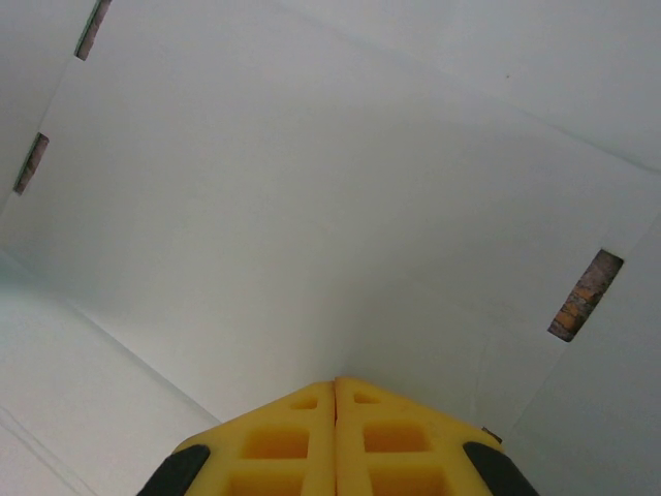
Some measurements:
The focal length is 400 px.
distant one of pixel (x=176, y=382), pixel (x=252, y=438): pixel (x=176, y=382)
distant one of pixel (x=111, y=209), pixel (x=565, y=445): pixel (x=111, y=209)
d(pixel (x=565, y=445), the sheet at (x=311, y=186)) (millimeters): 79
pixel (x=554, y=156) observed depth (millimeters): 85
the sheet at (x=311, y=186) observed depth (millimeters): 98
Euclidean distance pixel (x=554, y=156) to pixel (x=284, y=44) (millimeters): 69
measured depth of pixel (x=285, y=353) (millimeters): 100
